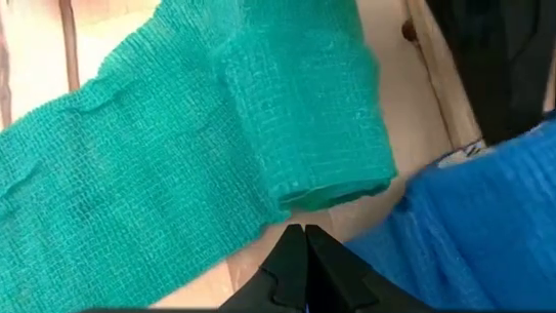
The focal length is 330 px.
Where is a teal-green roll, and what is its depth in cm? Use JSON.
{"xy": [307, 123], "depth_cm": 9.9}
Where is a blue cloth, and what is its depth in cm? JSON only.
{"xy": [502, 206], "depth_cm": 8.7}
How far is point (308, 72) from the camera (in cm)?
10.1
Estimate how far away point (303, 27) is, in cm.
10.1
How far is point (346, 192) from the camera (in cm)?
10.8
